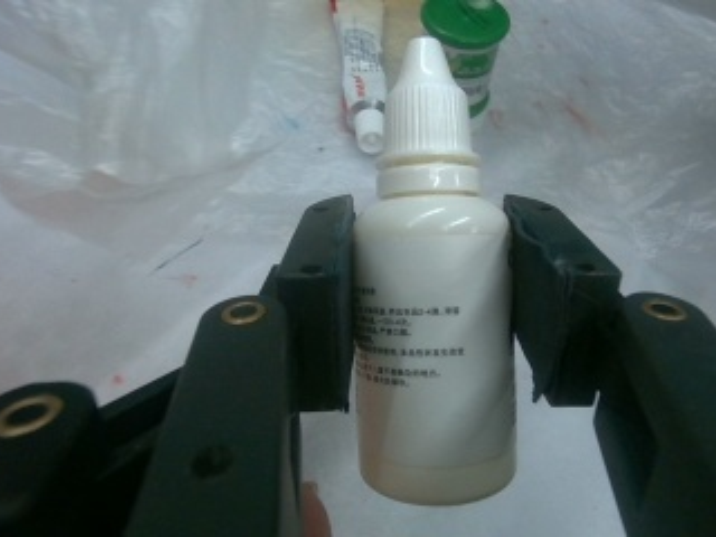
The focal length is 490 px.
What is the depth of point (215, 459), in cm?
5.0
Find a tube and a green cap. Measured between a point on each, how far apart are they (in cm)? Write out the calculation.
Tube: pixel (361, 68), depth ≈ 24.3 cm
Green cap: pixel (466, 34), depth ≈ 20.4 cm
Difference across the image ≈ 4.8 cm
Depth difference = 24.3 - 20.4 = 3.9 cm
Total distance = √(difference across the image² + depth difference²) = √(4.8² + 3.9²) = 6.2 cm
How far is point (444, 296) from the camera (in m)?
0.079
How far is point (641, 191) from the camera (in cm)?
23.6
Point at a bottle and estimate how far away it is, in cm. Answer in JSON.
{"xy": [432, 336], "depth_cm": 8.0}
